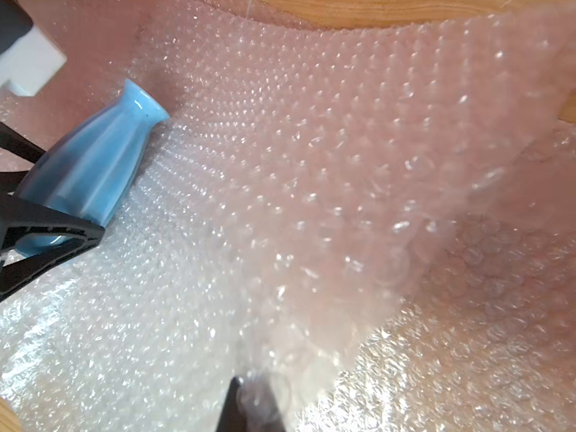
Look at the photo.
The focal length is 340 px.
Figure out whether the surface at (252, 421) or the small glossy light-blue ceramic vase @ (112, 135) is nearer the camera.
the surface at (252, 421)
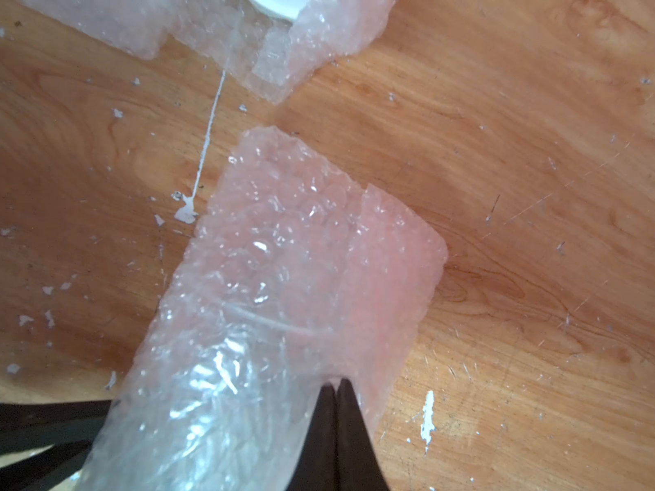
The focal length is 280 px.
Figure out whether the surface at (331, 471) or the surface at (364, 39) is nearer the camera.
the surface at (331, 471)
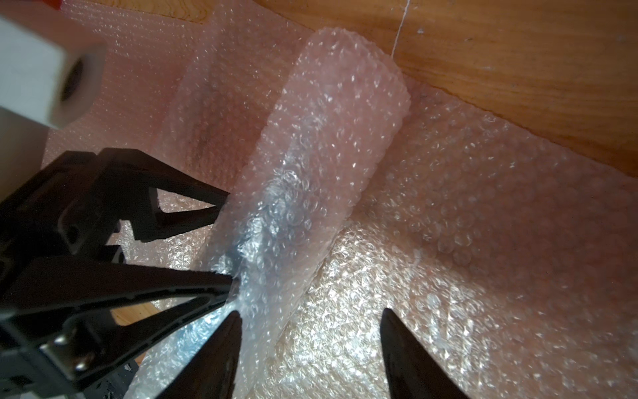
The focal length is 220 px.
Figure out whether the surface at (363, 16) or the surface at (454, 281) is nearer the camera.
the surface at (454, 281)
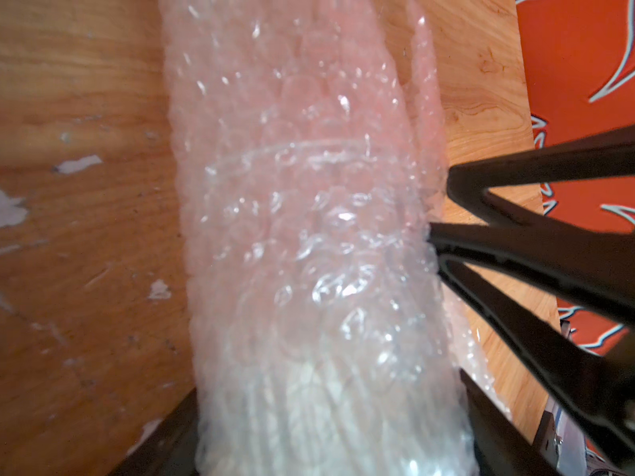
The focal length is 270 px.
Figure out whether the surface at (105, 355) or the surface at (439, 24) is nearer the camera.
the surface at (105, 355)
